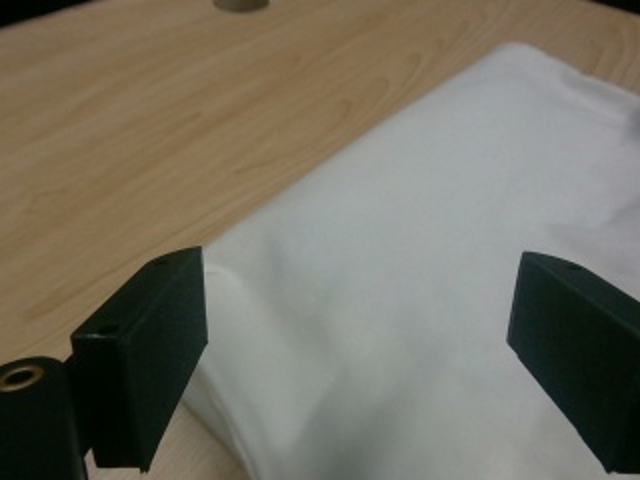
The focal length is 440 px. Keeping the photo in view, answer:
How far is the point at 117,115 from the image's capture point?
0.26 metres

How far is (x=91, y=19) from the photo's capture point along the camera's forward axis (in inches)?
13.53

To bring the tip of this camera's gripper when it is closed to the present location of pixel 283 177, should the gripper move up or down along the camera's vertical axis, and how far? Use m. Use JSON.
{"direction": "up", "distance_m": 0.041}

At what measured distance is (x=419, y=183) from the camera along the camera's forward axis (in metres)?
0.23

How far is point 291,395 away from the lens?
155mm

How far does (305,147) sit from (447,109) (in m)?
0.10

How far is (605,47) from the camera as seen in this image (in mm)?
363

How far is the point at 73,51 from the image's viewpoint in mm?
310

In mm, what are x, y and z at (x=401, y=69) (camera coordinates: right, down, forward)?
(59, -126, 319)

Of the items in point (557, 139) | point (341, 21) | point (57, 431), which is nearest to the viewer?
point (57, 431)

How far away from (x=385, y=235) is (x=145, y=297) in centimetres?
14.5

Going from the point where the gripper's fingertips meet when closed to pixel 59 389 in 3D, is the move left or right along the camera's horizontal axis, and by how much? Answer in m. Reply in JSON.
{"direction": "left", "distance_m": 0.045}

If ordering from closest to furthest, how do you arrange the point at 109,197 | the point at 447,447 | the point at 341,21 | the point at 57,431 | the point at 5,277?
the point at 57,431, the point at 447,447, the point at 5,277, the point at 109,197, the point at 341,21

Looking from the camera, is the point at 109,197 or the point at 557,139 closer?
the point at 109,197

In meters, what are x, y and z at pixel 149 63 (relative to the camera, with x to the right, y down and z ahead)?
(-0.121, -0.125, 0.305)

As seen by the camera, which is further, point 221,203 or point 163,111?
point 163,111

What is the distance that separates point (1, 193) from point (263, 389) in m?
0.17

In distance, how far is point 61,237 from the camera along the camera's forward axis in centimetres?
19.9

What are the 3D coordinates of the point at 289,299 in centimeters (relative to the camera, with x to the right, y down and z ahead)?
(-1.3, 2.4, 17.9)

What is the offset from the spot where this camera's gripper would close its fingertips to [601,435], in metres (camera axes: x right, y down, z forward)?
(0.039, 0.026, -0.040)

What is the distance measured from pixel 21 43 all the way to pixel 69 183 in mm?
172

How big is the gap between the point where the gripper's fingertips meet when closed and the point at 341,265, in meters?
0.08

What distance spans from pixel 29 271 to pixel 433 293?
175mm

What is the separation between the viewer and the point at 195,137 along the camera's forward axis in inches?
9.95

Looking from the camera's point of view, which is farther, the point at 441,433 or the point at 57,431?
the point at 441,433

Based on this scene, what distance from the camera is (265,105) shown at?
278mm

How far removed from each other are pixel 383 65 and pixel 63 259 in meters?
0.25
